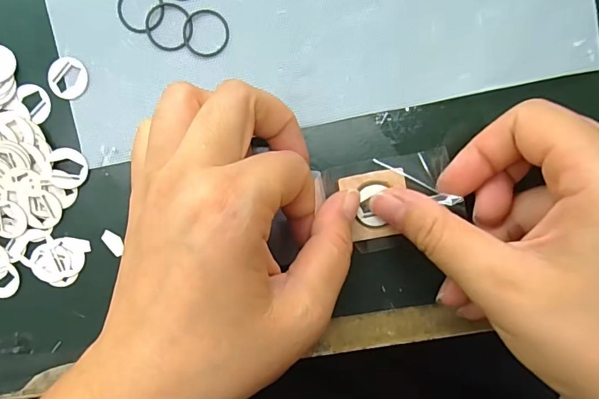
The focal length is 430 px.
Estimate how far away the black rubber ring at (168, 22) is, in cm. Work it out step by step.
Edge pixels: (144, 27), (193, 27)
Physical size ≈ 2.1 cm
Apparent size = 193 - 144 = 49 px
Depth = focal length * physical size / apparent size = 430 * 2.1 / 49 = 18.4 cm
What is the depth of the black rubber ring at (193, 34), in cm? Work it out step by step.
Edge pixels: (206, 9), (206, 58)
Physical size ≈ 2.2 cm
Apparent size = 58 - 9 = 49 px
Depth = focal length * physical size / apparent size = 430 * 2.2 / 49 = 19.3 cm
